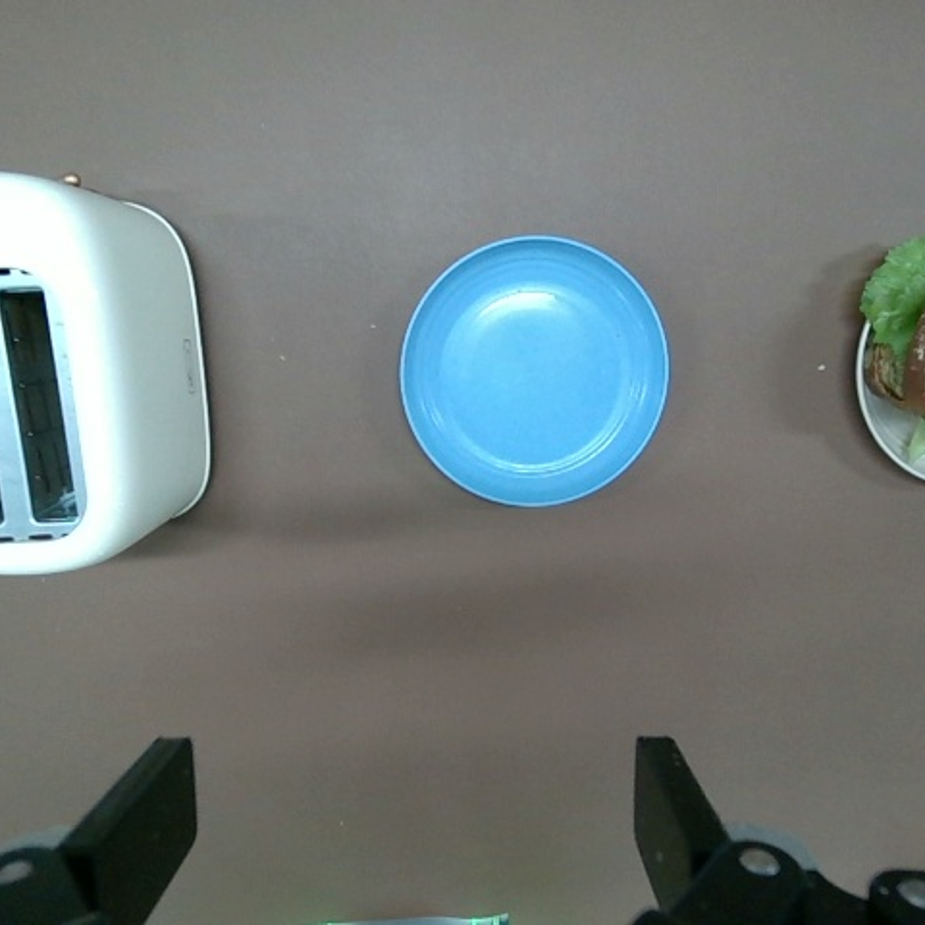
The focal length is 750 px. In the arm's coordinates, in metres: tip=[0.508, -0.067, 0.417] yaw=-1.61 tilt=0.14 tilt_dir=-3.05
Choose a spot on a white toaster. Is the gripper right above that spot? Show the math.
White toaster: at (31, 303)
Going straight down, the gripper lands at: (440, 430)
Gap right in the picture ~ -0.223 m
Gap up in the picture ~ 0.101 m
Picture right, in the arm's axes = (cos(yaw), sin(yaw)) = (cos(-1.61), sin(-1.61)) = (-0.039, -0.999)
Picture up, in the arm's axes = (-sin(yaw), cos(yaw)) = (0.999, -0.039)
Move = gap right * picture right + gap up * picture up = -0.223 * (-0.039, -0.999) + 0.101 * (0.999, -0.039) = (0.110, 0.219) m
Target = tip + move = (0.508, -0.067) + (0.110, 0.219) = (0.618, 0.152) m
Length of the move = sqrt(0.110**2 + 0.219**2) = 0.245 m
Lined up (within 0.02 m)? 0.245 >= 0.02, so no
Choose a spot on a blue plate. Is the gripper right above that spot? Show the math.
Blue plate: at (532, 374)
Going straight down, the gripper lands at: (440, 430)
Gap right in the picture ~ 0.071 m
Gap up in the picture ~ 0.040 m
Picture right, in the arm's axes = (cos(yaw), sin(yaw)) = (cos(-1.61), sin(-1.61)) = (-0.039, -0.999)
Picture up, in the arm's axes = (-sin(yaw), cos(yaw)) = (0.999, -0.039)
Move = gap right * picture right + gap up * picture up = 0.071 * (-0.039, -0.999) + 0.040 * (0.999, -0.039) = (0.037, -0.072) m
Target = tip + move = (0.508, -0.067) + (0.037, -0.072) = (0.545, -0.139) m
Length of the move = sqrt(0.037**2 + (-0.072)**2) = 0.081 m
Lined up (within 0.02 m)? 0.081 >= 0.02, so no
